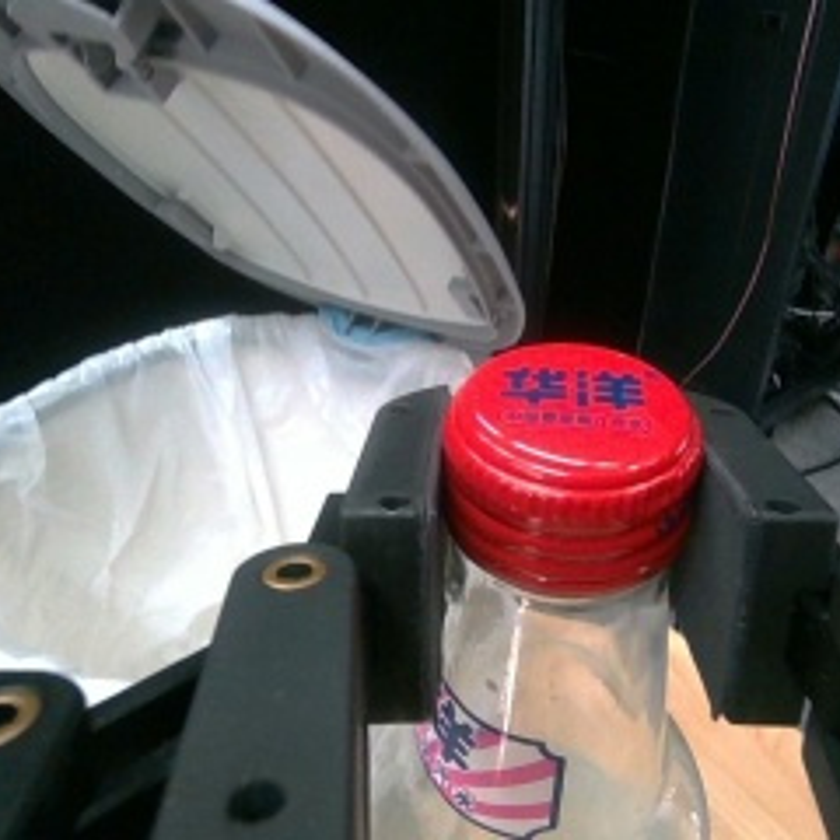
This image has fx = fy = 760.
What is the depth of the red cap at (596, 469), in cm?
8.4
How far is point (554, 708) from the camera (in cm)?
8.9
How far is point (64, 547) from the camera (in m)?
0.335
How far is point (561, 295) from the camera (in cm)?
166.7
